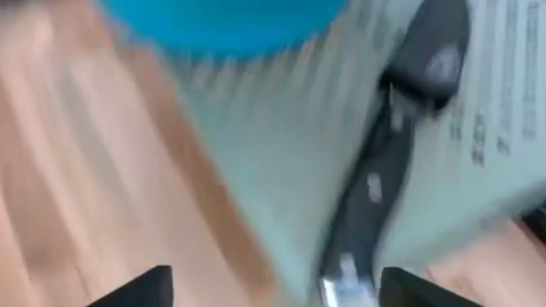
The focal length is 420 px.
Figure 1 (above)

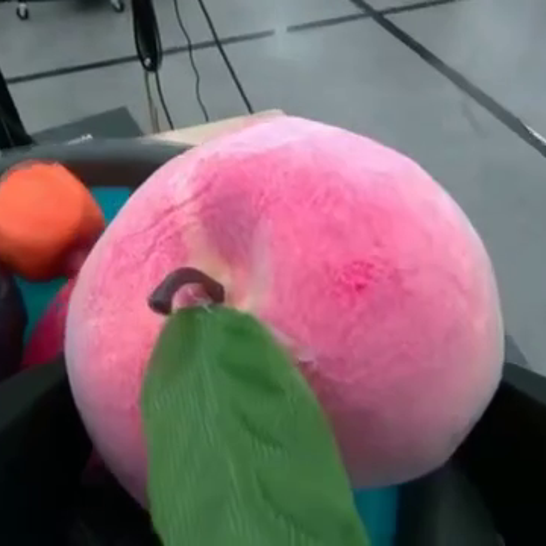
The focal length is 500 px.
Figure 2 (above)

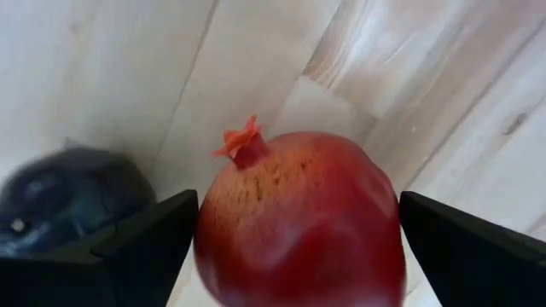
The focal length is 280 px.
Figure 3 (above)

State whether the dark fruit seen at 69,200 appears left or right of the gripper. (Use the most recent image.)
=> Left.
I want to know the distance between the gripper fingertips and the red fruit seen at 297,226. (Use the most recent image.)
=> Around 32 millimetres.
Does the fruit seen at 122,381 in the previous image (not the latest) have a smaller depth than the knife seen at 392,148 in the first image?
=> Yes.
